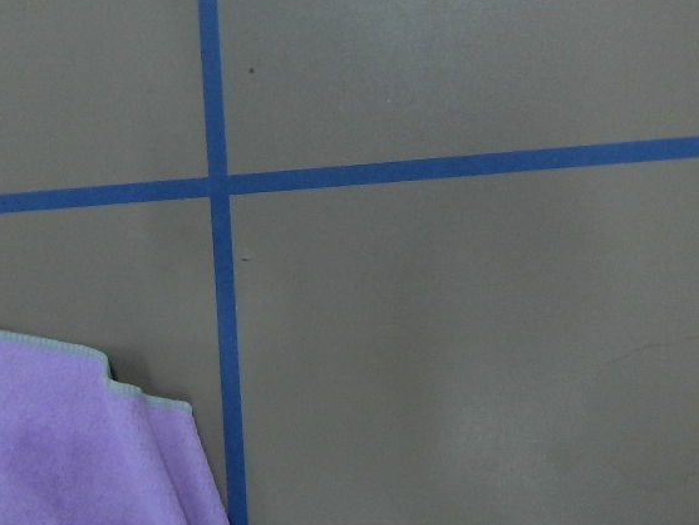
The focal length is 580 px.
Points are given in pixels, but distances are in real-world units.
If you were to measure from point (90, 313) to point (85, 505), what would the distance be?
0.096m

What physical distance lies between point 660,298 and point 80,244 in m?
0.290

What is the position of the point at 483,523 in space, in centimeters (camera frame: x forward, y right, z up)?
(28.6, 6.6, -12.8)

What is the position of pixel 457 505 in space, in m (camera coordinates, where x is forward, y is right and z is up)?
(0.286, 0.053, -0.119)

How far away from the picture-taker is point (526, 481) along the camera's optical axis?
284 mm

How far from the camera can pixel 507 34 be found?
282 mm

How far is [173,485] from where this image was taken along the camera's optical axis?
0.937 feet

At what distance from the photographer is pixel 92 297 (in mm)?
301

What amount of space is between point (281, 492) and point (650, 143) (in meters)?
0.248

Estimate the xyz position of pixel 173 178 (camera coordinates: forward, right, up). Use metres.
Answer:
(0.296, -0.090, 0.043)

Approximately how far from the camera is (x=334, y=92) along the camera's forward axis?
0.289m

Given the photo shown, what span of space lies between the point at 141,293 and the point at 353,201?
0.391 ft

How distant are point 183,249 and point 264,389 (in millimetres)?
83

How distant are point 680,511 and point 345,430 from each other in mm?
164

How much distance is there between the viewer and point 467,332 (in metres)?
0.286

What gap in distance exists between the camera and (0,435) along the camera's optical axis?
0.296 m

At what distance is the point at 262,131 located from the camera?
0.292 meters

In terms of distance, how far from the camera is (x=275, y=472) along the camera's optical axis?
0.294 meters
